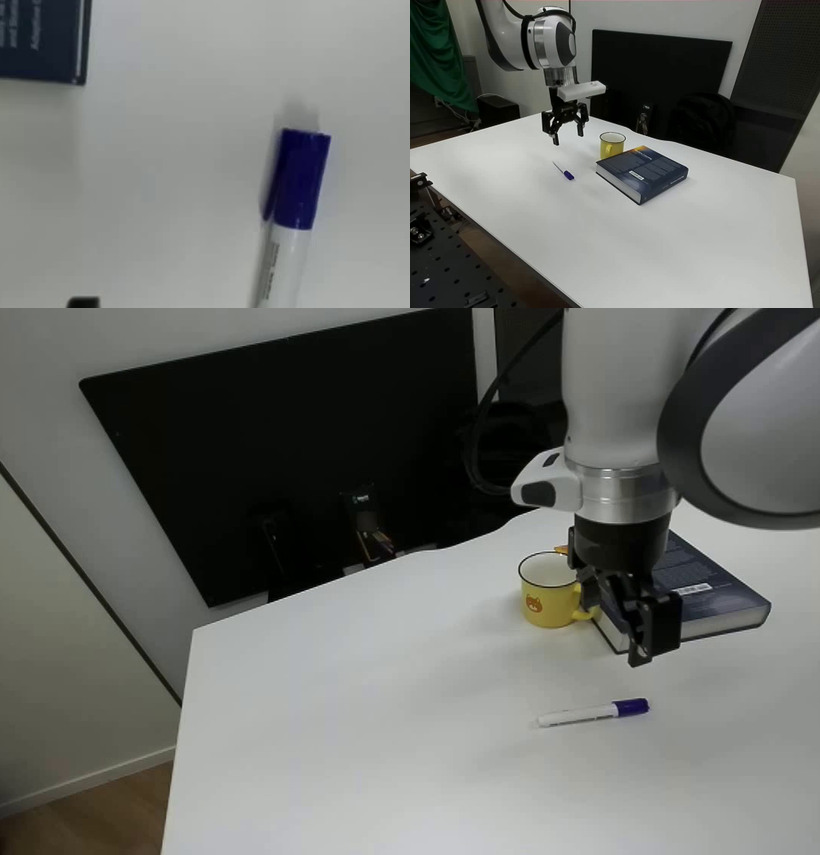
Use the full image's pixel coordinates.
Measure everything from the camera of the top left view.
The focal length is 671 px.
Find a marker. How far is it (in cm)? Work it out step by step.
Position in the image: (279, 294)
Opposite edges: (256, 271), (300, 279)
Size in pixels = √((300 - 256)² + (279 - 271)²) = 45 px
True size ≈ 1.8 cm
Distance = focal length × true size / size in pixels = 671 × 1.8 / 45 = 26.8 cm
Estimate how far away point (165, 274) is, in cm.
28.2
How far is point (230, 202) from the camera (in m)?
0.273
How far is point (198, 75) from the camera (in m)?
0.262
